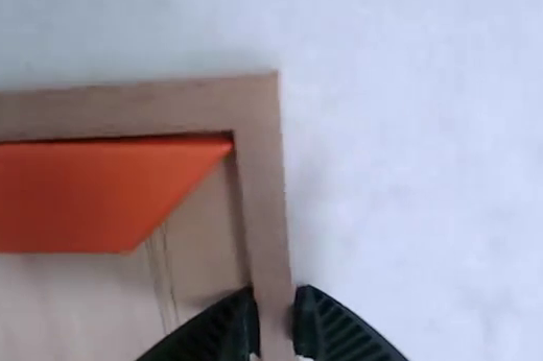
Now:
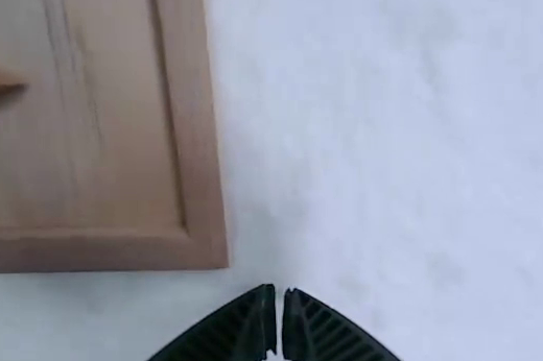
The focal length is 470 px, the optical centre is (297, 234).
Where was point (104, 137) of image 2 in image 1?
hidden
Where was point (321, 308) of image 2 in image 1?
on the gripper
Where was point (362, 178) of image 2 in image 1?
out of view
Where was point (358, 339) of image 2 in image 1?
on the gripper
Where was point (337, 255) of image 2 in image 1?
out of view
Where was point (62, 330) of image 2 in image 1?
out of view
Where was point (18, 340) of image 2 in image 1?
out of view
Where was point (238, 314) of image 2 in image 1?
on the gripper
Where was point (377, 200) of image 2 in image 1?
out of view
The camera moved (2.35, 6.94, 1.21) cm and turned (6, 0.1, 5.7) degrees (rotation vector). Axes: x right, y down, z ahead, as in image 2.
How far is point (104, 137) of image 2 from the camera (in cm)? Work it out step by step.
In image 1: hidden, so can't triangulate
Depth by eye ≈ 11.4 cm
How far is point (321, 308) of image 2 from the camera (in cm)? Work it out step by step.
In image 1: it moves with the camera, so can't triangulate
Depth by eye ≈ 11.7 cm
